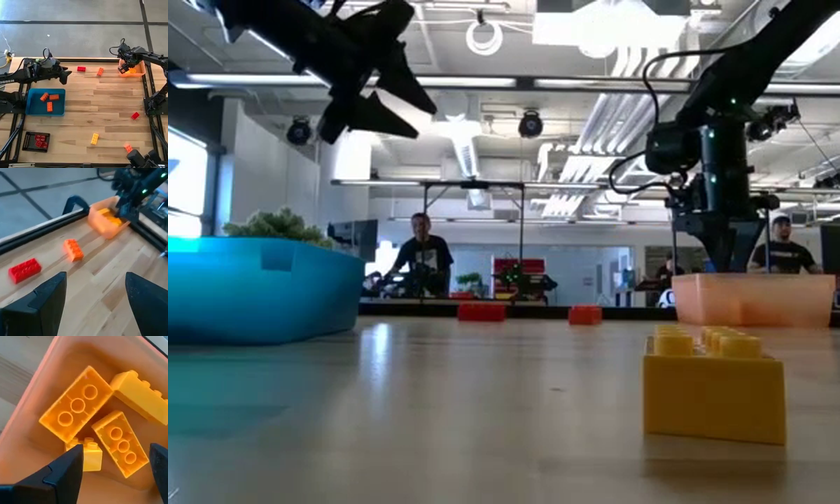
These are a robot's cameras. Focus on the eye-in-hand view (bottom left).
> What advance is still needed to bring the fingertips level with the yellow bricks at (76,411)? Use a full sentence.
For the fingertips to be even with the yellow bricks at (76,411), the arm must advance 0.040 m.
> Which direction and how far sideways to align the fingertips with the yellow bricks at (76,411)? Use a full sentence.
Measured sideways from the fingers, the position of the yellow bricks at (76,411) is 0.033 m to the left.
